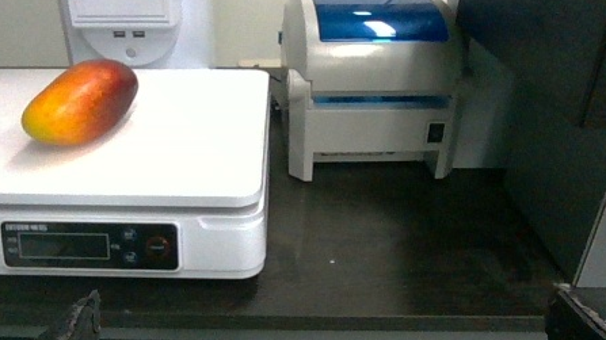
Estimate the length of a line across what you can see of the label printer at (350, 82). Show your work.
Real span ≈ 16.9 cm
Edges: (288, 85), (464, 77)
Apparent span = √((464 − 288)² + (85 − 77)²) = 176 px
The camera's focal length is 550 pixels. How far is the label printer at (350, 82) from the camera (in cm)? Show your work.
Distance from the camera = focal length × real span ÷ apparent span = 550 × 16.9 ÷ 176 = 52.8 cm
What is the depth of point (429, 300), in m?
0.420
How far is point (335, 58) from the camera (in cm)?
51.5
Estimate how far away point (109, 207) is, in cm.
39.2
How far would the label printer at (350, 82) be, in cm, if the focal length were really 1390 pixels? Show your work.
Distance from the camera = focal length × real span ÷ apparent span = 1390 × 16.9 ÷ 176 = 133.5 cm
